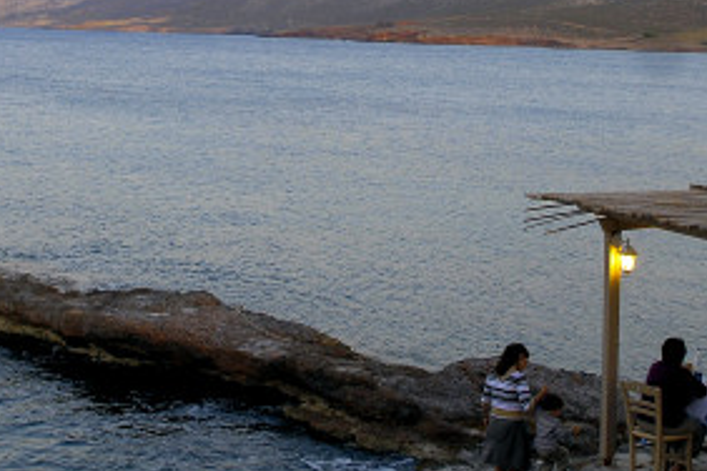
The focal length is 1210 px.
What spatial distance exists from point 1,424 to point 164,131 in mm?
43989

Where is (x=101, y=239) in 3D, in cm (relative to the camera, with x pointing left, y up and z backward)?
(623, -9, -2983)

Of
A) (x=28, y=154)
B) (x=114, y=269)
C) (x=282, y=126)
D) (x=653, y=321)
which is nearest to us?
(x=653, y=321)

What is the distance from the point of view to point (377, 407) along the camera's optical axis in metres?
15.8

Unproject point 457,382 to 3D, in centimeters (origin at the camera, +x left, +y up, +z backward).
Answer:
(-142, -200, -1675)

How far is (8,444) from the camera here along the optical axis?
15.2 metres

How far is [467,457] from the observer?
14841mm

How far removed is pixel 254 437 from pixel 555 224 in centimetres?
1939

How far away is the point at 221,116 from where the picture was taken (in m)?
68.3

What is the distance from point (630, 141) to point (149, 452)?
151ft

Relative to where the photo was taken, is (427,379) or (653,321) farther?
(653,321)

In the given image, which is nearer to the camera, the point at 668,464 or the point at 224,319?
the point at 668,464

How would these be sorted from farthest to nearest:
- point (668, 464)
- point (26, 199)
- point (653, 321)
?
point (26, 199)
point (653, 321)
point (668, 464)

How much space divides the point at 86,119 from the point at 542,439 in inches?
2151

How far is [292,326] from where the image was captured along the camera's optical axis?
19.1 metres

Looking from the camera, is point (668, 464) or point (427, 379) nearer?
point (668, 464)

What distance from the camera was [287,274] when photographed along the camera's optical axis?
2602 centimetres

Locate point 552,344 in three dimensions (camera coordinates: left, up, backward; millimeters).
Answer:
(-3396, -1848, -20843)

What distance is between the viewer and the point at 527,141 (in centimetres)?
5680

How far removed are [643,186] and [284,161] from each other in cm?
1364

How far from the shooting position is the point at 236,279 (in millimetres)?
25544

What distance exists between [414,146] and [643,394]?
139 feet

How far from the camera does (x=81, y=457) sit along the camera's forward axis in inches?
584
